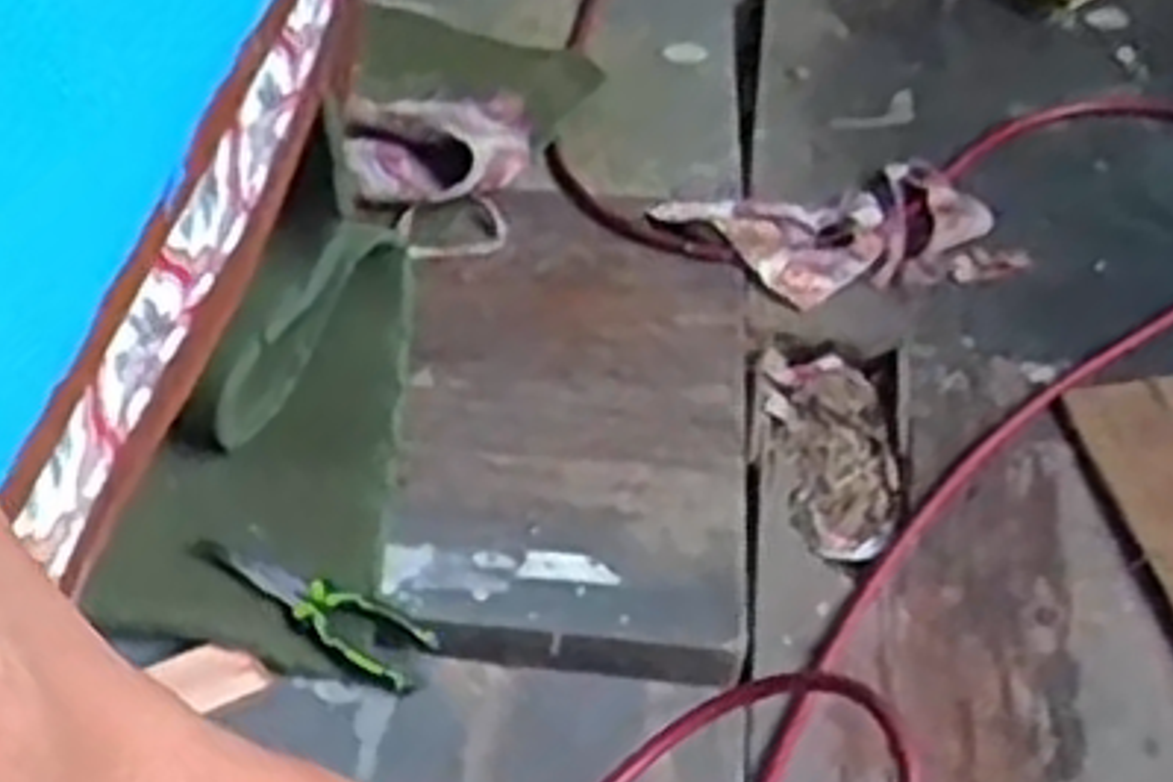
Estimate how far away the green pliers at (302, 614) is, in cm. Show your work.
Edge pixels: (194, 553), (410, 672)
Physical size across the view ≈ 18.5 cm
Apparent size = √((410 − 194)² + (672 − 553)²) = 247 px
Focal length ≈ 1660 px
Distance from the camera = focal length × physical size / apparent size = 1660 × 18.5 / 247 = 124.3 cm
